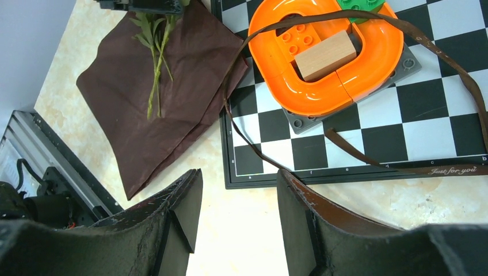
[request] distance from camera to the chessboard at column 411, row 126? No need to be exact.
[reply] 9 inches
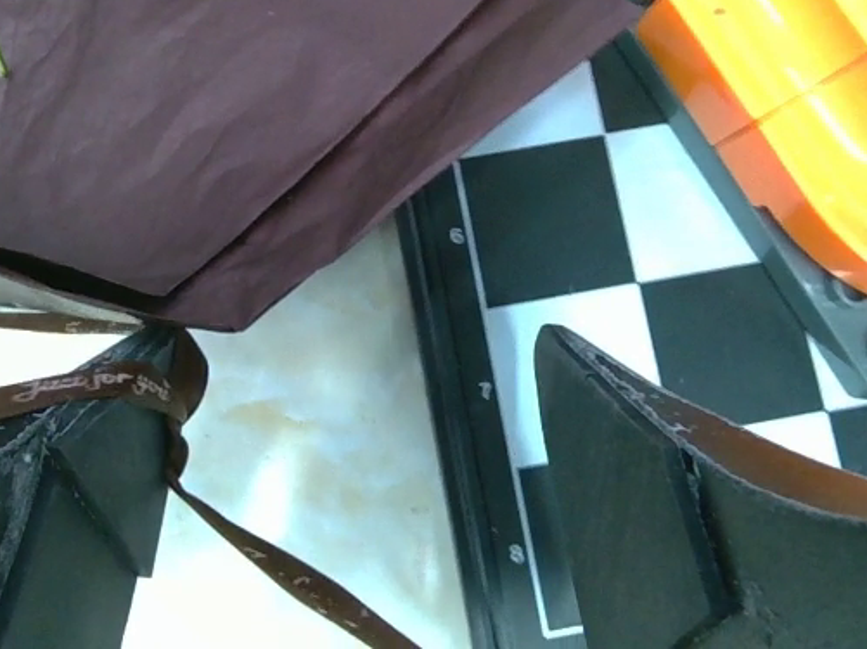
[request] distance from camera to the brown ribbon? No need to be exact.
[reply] 7 inches
